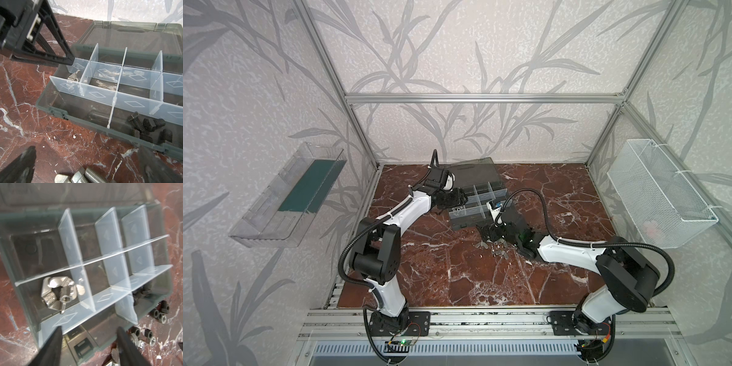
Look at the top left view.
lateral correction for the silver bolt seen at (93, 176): 1.4 centimeters to the right
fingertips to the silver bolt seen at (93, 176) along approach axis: 2.8 centimeters
